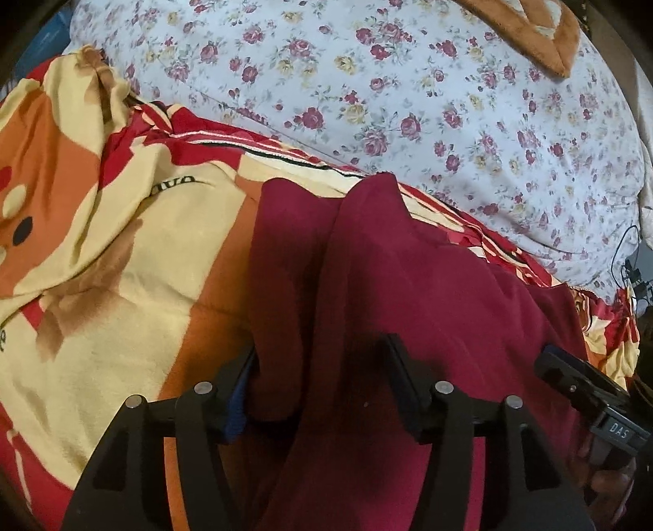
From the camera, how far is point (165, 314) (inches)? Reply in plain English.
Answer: Point (165, 314) sits 4.6 in from the camera.
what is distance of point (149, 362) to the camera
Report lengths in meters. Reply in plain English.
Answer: Seen from the camera, point (149, 362) lies at a depth of 0.102 m.
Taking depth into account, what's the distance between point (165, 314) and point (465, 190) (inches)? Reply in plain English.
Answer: The distance from point (165, 314) to point (465, 190) is 13.4 in.
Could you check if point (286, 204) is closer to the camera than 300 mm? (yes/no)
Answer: yes
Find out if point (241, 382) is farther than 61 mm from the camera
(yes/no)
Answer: yes
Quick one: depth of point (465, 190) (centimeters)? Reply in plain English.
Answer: The depth of point (465, 190) is 27.9 cm.
